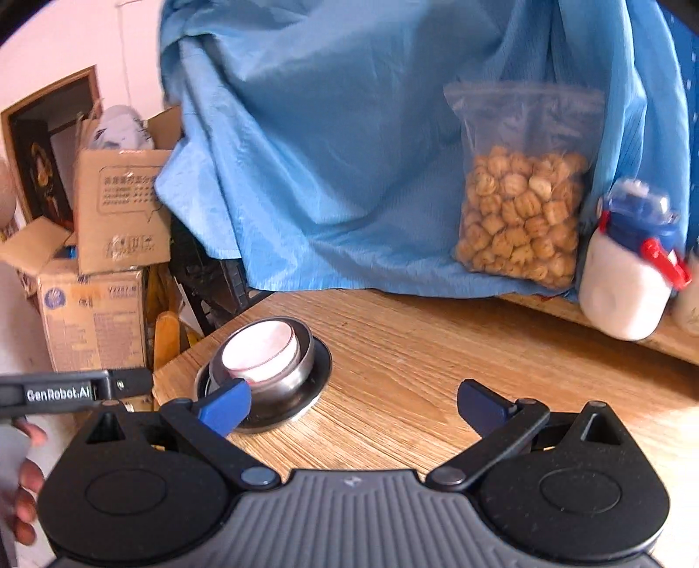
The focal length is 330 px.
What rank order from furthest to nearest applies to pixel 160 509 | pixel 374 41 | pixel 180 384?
pixel 180 384 → pixel 374 41 → pixel 160 509

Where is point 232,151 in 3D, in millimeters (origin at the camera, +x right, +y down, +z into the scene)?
(-190, -237, 441)

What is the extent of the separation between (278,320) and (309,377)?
0.10 m

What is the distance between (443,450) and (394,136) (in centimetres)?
39.4

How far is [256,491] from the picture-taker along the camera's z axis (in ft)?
0.17

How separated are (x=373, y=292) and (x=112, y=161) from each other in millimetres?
484

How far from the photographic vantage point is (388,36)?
0.27 meters

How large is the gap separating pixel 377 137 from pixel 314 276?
0.27 metres

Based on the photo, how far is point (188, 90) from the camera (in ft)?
1.31

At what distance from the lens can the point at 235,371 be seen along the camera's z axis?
31.9cm

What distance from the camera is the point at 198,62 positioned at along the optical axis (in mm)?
371

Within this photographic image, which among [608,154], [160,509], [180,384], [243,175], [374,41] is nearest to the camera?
[160,509]

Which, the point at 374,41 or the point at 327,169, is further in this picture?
the point at 327,169

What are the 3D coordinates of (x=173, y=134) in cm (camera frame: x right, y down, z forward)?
(-31.9, -29.7, 44.9)

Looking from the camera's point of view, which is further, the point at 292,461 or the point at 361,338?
the point at 361,338

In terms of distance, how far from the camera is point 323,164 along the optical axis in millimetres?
487

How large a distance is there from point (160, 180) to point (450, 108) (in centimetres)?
43.2

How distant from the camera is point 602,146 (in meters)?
0.23

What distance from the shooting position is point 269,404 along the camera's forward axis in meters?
0.32

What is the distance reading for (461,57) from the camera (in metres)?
0.30

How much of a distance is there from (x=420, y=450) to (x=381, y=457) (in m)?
0.04

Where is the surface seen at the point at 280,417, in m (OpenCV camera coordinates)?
(-0.075, 0.116, 0.308)

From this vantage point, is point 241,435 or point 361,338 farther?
point 361,338
